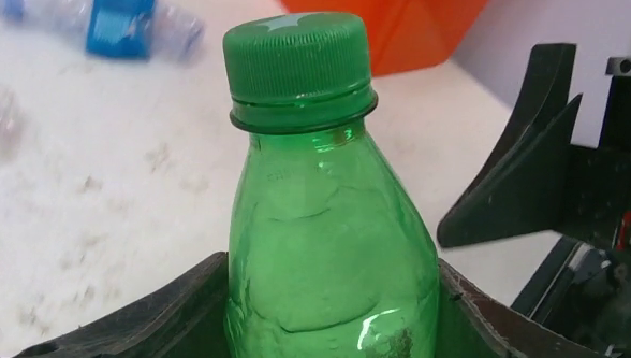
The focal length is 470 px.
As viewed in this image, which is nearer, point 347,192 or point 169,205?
point 347,192

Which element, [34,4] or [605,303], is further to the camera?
[34,4]

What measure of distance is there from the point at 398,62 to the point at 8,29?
1.532 ft

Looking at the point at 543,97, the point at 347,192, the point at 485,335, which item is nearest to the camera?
the point at 485,335

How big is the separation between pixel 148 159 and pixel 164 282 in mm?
133

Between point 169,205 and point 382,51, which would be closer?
point 169,205

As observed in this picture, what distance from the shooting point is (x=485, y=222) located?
8.61 inches

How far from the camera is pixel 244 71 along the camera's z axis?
0.304 ft

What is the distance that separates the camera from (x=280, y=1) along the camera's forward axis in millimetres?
716

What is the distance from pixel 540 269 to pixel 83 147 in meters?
0.512

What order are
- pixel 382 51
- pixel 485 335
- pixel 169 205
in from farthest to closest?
pixel 382 51
pixel 169 205
pixel 485 335

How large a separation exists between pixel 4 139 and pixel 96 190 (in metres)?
0.091

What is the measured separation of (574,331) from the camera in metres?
0.472

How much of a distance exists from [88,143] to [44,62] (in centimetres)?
11.7

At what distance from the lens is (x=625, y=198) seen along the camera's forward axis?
0.206 m

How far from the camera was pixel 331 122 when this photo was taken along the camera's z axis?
0.316 feet

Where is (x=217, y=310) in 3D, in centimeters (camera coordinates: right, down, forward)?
(-2.5, 3.3, 11.8)

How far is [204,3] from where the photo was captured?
654mm

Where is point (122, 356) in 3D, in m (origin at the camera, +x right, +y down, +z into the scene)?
(-0.030, 0.027, 0.072)

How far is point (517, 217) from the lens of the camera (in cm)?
22.8

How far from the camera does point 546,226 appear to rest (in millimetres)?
240

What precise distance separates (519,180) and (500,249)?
344mm

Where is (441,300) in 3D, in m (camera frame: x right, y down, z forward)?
(0.032, 0.031, 0.114)
